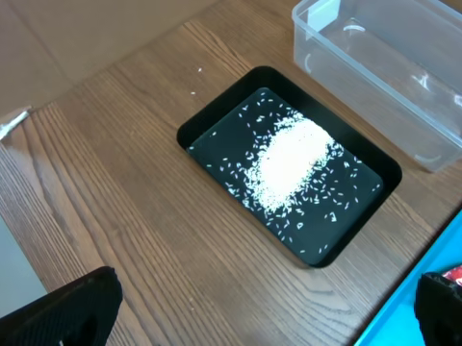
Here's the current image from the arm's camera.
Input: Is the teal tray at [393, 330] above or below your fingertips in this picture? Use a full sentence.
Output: The teal tray at [393, 330] appears below the fingertips in the picture.
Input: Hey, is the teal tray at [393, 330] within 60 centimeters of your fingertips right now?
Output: yes
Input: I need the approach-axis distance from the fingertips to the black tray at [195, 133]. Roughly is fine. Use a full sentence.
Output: Along the tool axis, the black tray at [195, 133] sits beyond the tool tip by 37 centimeters.
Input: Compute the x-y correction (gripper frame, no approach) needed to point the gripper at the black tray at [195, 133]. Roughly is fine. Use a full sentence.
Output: In the end effector's frame, pointing the fingers straight at the black tray at [195, 133] calls for a shift of 11 centimeters left and 8 centimeters down.
